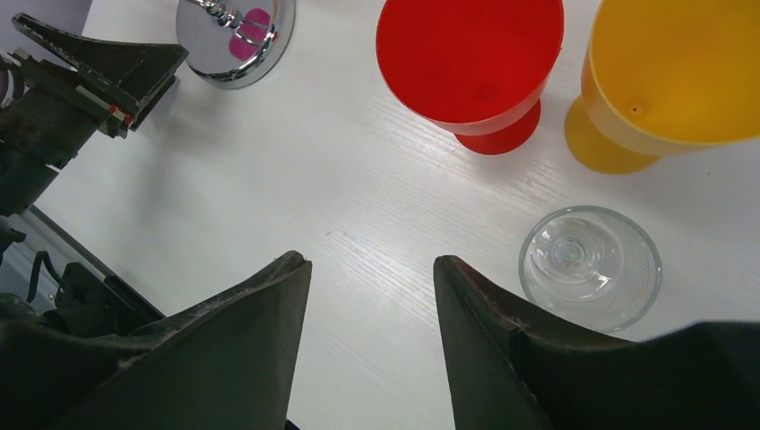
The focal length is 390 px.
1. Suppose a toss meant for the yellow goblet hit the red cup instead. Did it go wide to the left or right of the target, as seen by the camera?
Left
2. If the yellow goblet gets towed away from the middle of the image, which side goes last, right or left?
Left
